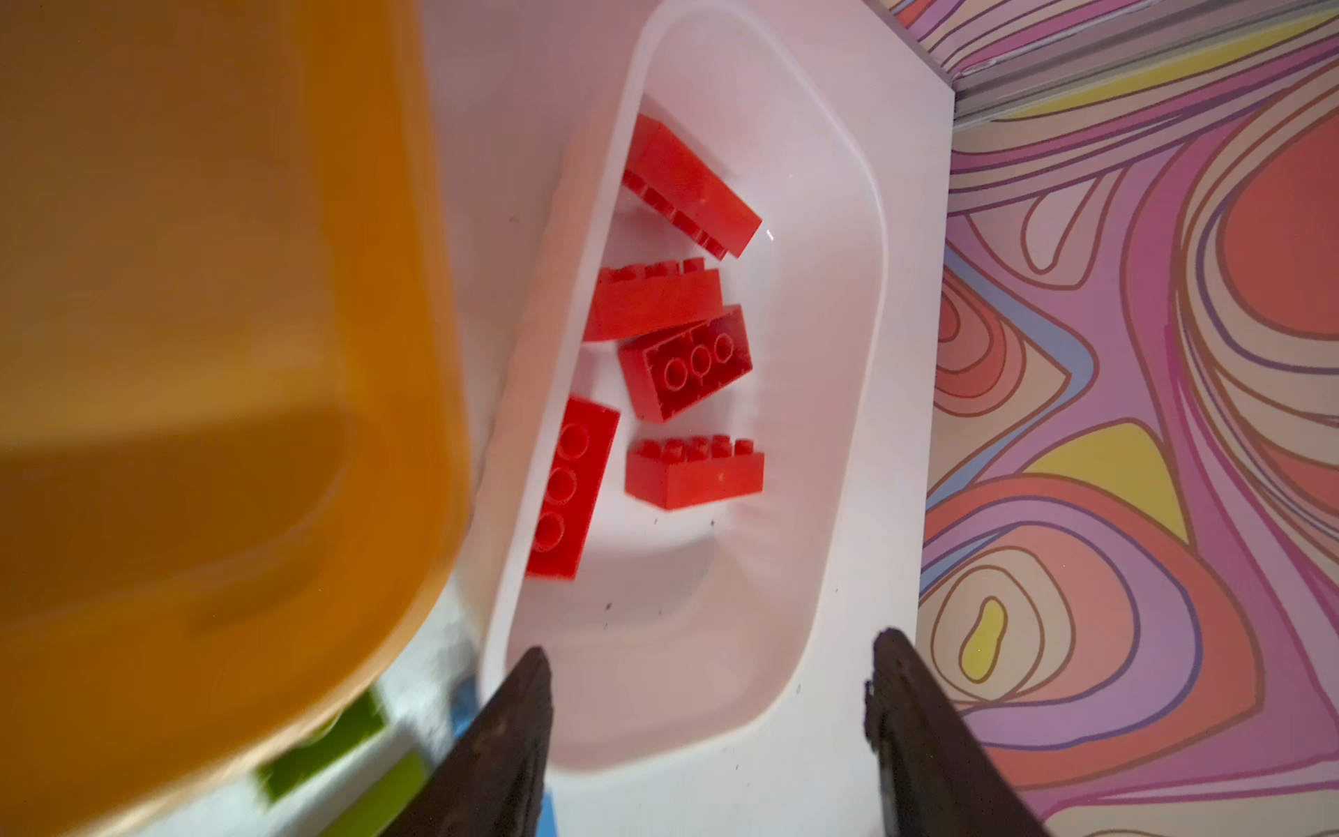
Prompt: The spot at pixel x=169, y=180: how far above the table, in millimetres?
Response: 0mm.

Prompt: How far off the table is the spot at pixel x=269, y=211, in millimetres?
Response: 0mm.

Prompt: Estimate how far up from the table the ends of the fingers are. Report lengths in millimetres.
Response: 112mm.

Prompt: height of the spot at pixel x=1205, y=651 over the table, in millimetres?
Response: 195mm.

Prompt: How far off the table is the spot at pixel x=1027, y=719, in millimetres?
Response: 88mm.

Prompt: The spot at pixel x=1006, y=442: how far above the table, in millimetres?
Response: 47mm.

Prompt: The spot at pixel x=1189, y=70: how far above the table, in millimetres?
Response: 144mm.

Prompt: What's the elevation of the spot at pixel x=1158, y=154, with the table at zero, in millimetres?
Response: 132mm.

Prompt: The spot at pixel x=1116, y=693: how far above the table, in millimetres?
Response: 148mm.

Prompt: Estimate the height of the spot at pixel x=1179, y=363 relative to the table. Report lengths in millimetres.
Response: 159mm.

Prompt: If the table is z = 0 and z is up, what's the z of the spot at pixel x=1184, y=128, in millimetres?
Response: 145mm.

